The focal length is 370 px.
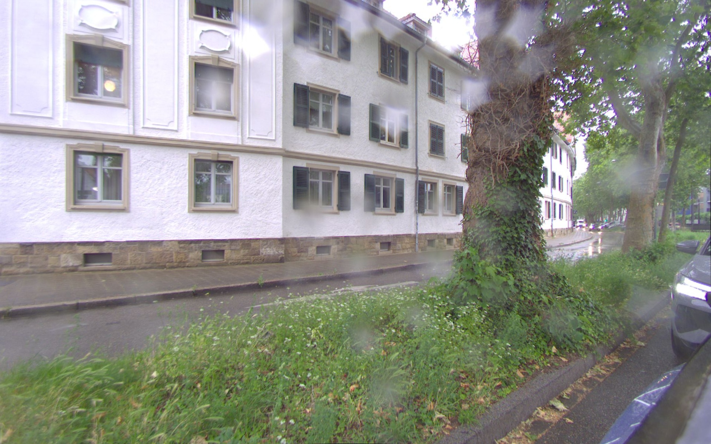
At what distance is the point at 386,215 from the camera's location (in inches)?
642

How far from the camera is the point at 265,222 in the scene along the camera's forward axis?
12620mm

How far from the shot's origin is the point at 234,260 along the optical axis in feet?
39.6

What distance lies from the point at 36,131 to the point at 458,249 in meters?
11.5

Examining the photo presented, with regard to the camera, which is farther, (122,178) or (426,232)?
(426,232)

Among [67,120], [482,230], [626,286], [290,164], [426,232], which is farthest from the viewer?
[426,232]

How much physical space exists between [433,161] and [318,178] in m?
7.26

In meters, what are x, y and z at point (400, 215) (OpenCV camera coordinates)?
(2.32, -0.10, 16.98)

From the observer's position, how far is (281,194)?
12.8 m

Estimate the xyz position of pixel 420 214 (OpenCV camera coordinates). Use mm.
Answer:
(3409, -184, 17987)

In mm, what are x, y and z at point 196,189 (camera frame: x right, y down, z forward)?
(-5054, -899, 12012)

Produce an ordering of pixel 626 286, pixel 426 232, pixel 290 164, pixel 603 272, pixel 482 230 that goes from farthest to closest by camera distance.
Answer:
1. pixel 426 232
2. pixel 290 164
3. pixel 603 272
4. pixel 626 286
5. pixel 482 230

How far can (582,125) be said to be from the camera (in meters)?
16.0

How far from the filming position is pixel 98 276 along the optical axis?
9.67m

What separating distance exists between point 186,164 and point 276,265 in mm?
4186

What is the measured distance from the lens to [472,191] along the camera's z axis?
5057mm

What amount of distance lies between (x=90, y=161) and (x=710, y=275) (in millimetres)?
13704

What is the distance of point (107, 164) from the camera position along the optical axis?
11.2m

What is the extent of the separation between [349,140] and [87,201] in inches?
356

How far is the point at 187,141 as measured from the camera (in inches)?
453

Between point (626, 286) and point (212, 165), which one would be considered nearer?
point (626, 286)

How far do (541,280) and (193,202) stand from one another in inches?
396

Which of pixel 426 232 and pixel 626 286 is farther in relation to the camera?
pixel 426 232
